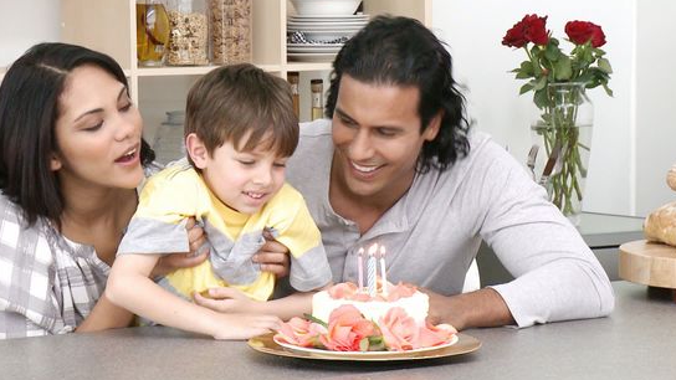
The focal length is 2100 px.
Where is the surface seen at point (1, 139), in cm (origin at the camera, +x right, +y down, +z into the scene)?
(-54, -8, 336)

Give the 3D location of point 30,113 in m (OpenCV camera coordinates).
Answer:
(-0.48, -0.12, 3.30)

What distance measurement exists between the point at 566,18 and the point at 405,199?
2663mm

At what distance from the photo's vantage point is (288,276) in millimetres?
3392

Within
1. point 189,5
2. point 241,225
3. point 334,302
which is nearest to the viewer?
point 334,302

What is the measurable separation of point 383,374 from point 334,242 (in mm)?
1046

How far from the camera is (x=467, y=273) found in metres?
3.99

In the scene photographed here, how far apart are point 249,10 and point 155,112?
355mm

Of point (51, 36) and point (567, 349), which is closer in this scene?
point (567, 349)

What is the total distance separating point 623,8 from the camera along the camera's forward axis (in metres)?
6.25

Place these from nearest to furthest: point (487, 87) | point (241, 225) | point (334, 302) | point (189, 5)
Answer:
1. point (334, 302)
2. point (241, 225)
3. point (189, 5)
4. point (487, 87)

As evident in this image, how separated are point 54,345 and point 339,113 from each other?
28.4 inches

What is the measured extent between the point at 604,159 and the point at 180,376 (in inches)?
156

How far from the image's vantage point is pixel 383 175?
339 cm

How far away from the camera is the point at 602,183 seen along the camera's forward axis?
248 inches

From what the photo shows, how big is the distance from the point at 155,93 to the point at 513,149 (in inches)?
48.4

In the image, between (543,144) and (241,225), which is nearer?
(241,225)

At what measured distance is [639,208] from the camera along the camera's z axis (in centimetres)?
627

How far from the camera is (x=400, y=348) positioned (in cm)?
254

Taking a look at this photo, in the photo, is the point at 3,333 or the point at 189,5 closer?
the point at 3,333

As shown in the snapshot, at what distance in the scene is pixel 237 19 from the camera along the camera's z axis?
4.94 meters

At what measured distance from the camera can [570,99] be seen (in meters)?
5.33

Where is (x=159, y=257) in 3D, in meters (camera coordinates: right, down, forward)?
(-0.26, 0.10, 3.04)
